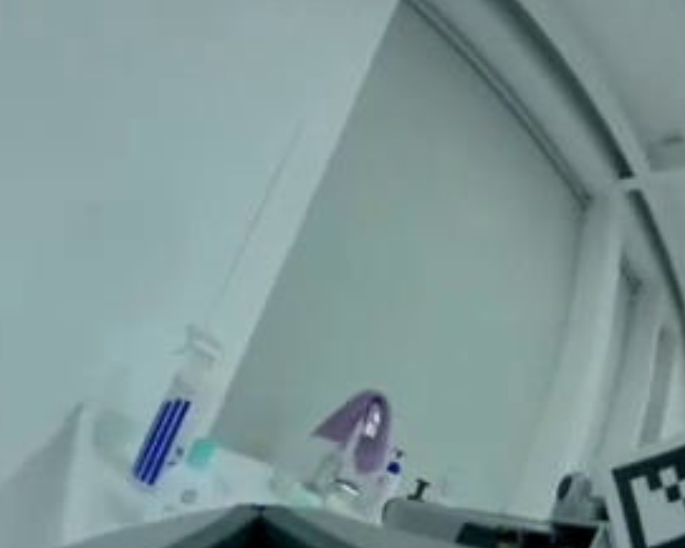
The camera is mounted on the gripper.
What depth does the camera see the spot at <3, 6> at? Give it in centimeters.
Roughly 51.4 cm.

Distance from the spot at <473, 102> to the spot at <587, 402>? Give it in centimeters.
Roughly 143.3 cm.

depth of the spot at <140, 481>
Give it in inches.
Roughly 16.7 in.

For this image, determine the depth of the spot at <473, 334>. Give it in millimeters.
Roughly 1418 mm.

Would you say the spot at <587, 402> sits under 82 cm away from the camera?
No.

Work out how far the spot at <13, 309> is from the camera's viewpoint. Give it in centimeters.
Roughly 49.5 cm.

